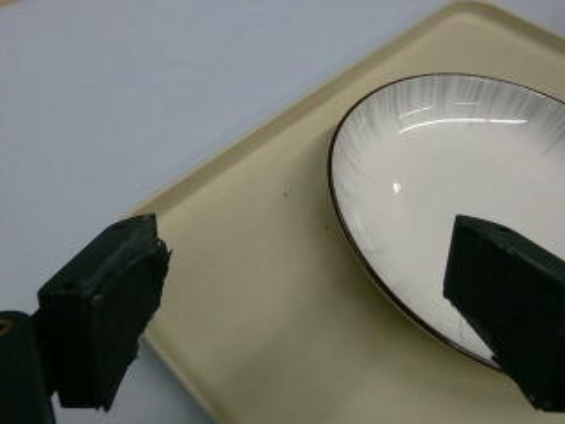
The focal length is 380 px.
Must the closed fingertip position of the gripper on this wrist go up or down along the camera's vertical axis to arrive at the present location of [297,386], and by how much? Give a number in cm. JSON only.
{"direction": "down", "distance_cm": 6.9}

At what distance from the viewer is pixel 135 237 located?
0.272 feet

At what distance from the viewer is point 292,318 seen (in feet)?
0.607

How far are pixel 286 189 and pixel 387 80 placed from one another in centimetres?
13.2

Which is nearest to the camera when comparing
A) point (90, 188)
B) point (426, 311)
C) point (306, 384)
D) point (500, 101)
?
point (306, 384)

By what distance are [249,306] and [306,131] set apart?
123 millimetres

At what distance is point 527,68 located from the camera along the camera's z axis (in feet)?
1.040

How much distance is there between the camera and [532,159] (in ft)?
0.794

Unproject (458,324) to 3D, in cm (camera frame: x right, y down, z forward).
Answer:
(8.6, 5.5, 19.1)

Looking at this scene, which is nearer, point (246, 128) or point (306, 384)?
point (306, 384)

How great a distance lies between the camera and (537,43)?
0.330 meters

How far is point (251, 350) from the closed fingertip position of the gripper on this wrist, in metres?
0.085

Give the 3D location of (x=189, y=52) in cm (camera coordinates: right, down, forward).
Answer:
(-7.2, -12.4, 29.4)

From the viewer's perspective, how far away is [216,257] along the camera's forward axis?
199 millimetres

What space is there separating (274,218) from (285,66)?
142mm

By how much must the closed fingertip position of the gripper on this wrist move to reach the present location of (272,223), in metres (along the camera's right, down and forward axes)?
(-0.012, -0.001, 0.099)

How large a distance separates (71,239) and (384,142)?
187mm

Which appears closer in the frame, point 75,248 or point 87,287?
point 87,287

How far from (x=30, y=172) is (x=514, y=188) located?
0.295 m

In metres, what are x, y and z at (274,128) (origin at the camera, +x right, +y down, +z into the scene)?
(-0.005, -0.053, 0.244)

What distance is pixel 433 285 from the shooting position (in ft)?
0.664

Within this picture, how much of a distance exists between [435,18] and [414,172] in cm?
17.4

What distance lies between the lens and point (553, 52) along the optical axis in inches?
12.80

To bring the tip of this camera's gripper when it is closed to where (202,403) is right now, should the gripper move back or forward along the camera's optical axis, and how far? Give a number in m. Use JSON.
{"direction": "forward", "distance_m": 0.039}

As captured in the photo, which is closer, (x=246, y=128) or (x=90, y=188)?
(x=90, y=188)

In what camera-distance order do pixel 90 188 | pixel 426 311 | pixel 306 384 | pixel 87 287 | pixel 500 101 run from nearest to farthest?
1. pixel 87 287
2. pixel 306 384
3. pixel 426 311
4. pixel 90 188
5. pixel 500 101

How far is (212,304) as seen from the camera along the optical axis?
0.185 m
